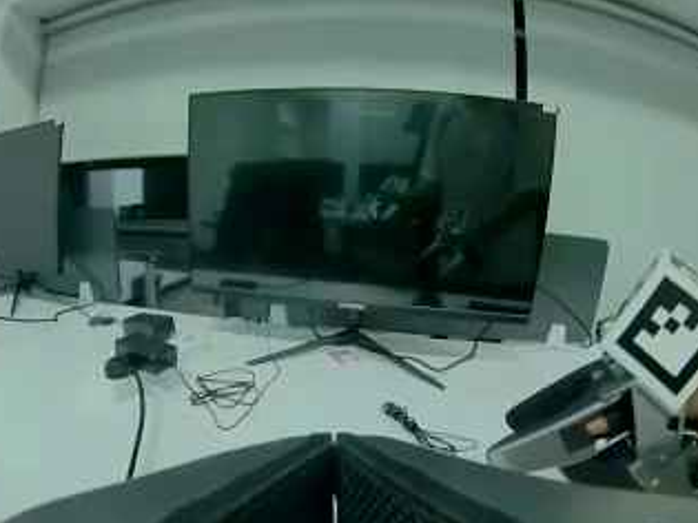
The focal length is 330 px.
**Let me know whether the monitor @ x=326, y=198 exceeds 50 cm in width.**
no

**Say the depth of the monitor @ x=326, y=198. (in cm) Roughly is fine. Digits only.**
54

